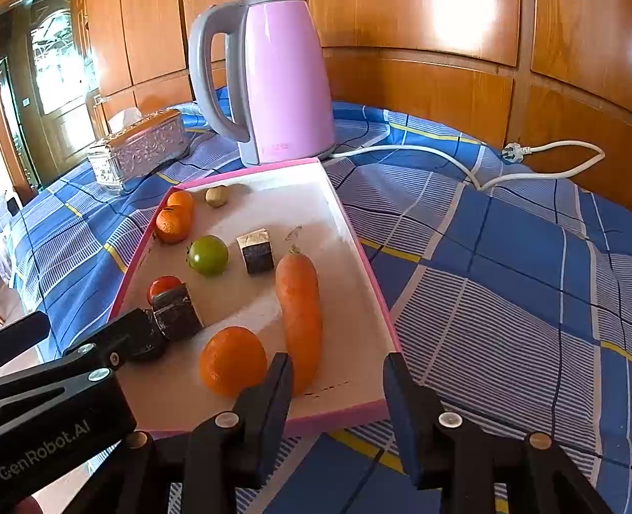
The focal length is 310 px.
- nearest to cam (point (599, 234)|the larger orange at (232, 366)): the larger orange at (232, 366)
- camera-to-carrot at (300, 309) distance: 188 millimeters
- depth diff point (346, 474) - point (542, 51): -156 millimeters
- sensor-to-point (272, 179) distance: 361 millimeters
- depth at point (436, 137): 459 millimeters
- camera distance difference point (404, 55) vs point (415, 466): 358 millimeters
